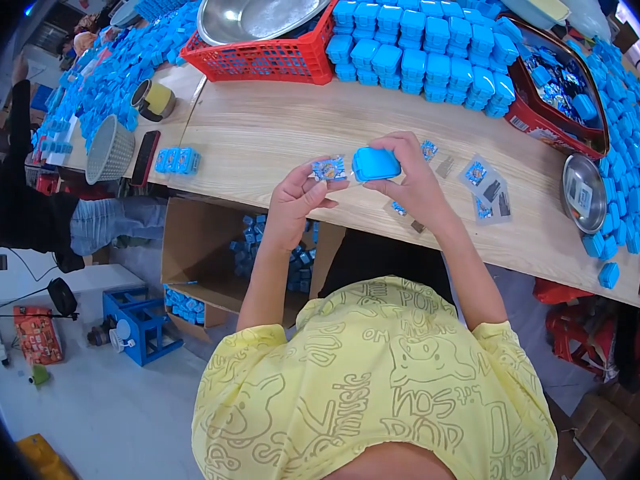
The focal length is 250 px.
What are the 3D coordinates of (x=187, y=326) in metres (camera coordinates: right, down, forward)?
(-0.716, 0.461, 1.123)

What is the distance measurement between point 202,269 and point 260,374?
2.997 feet

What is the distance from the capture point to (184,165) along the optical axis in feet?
1.53

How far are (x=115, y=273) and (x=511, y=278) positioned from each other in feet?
7.62

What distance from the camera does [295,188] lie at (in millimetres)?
320

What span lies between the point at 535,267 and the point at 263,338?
20.25 inches

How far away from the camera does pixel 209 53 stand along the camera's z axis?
0.40 m

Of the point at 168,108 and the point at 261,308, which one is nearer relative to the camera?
the point at 261,308

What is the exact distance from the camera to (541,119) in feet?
0.91

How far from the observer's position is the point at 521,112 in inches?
12.01

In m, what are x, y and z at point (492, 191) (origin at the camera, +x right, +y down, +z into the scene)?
(0.314, -0.089, 0.363)

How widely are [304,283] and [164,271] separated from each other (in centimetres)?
60.1

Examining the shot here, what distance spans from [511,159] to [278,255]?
47.0 centimetres

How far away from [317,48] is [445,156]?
0.31 metres

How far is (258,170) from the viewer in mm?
468

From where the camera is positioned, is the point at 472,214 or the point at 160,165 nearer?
the point at 472,214

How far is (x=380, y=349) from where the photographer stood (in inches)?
10.30

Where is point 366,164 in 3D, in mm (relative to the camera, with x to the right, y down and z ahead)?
(57, -94, 292)

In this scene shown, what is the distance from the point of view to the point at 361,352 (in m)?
0.26

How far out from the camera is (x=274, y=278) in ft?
1.19
